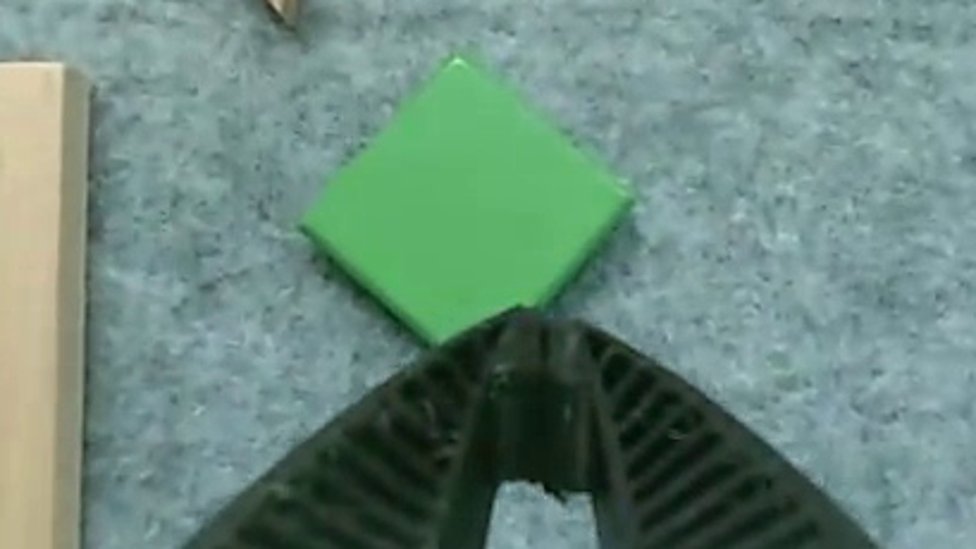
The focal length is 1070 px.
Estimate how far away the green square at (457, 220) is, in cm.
15.2
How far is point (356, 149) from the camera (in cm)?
16.8
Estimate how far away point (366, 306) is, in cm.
16.4
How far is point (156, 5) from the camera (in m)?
0.171
